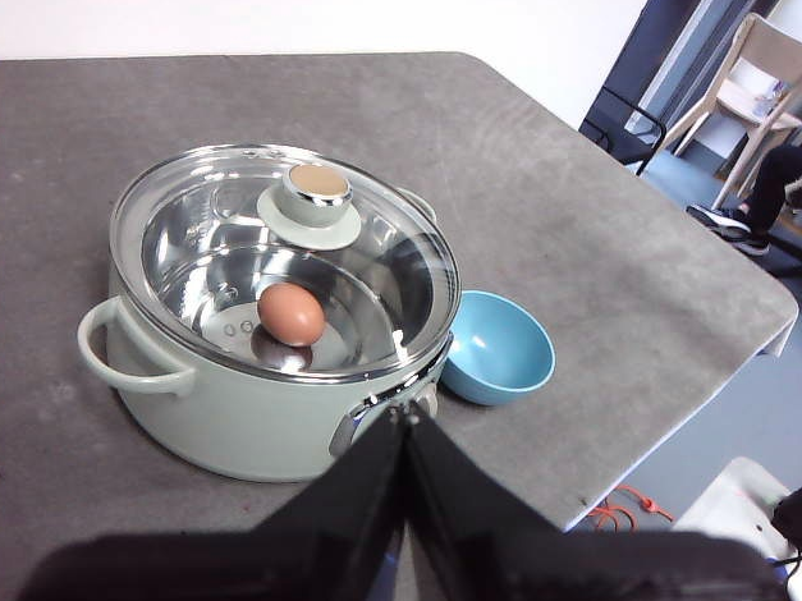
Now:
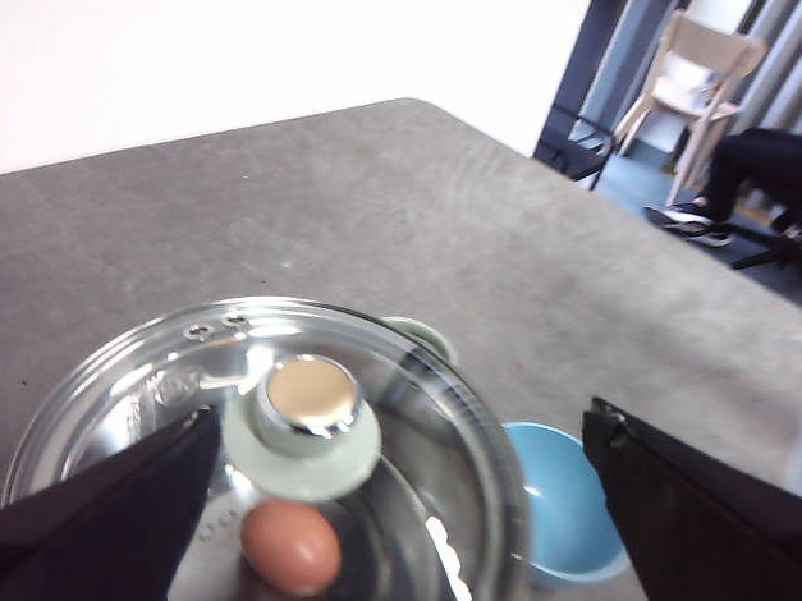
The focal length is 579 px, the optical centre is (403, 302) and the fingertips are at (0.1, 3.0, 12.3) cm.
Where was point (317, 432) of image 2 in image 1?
[317, 201]
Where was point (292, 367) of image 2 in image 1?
[309, 167]
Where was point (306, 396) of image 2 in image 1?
[315, 185]
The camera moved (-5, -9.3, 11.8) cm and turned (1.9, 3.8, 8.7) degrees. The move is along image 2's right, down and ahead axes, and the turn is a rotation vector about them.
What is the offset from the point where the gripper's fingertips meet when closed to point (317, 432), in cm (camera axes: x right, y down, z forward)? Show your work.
Match in image 1: (317, 201)
Lens distortion: small
With the camera's turn undone = (317, 201) rotated by (-1.9, -3.8, -8.7) degrees = (265, 237)
Disparity in y = 237 - 432 = -195 px
Pixels from centre = 237 - 302 = -65 px
Depth = (focal length * move down - pixels from centre * move ahead) / disparity = (579 * (-9.3) - (-65) * 11.8) / (-195) = (-5384.7 - (-767)) / (-195) = -4617.7 / (-195) = 23.7 cm
Right of the camera = (x - centre x) * depth / focal length = (317 - 403) * 23.7 / 579 = -3.5 cm
Down from the camera = (y - centre y) * depth / focal length = (432 - 302) * 23.7 / 579 = 5.3 cm
From the fingertips = (right, down, depth) - fingertips = (-3.5, 5.3, 23.7) - (0.1, 3.0, 12.3) = (-3.6, 2.3, 11.4) cm
Would closing now pinch that exact spot? no
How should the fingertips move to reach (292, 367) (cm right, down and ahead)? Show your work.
Match in image 1: (309, 167)
Lens distortion: small
With the camera's turn undone = (309, 167) rotated by (-1.9, -3.8, -8.7) degrees = (252, 204)
Disparity in y = 204 - 367 = -163 px
Pixels from centre = 204 - 302 = -98 px
Depth = (focal length * move down - pixels from centre * move ahead) / disparity = (579 * (-9.3) - (-98) * 11.8) / (-163) = (-5384.7 - (-1156.4)) / (-163) = -4228.3 / (-163) = 25.9 cm
Right of the camera = (x - centre x) * depth / focal length = (292 - 403) * 25.9 / 579 = -5.0 cm
Down from the camera = (y - centre y) * depth / focal length = (367 - 302) * 25.9 / 579 = 2.9 cm
From the fingertips = (right, down, depth) - fingertips = (-5.0, 2.9, 25.9) - (0.1, 3.0, 12.3) = (-5.1, -0.1, 13.6) cm
Would closing now pinch that exact spot? no
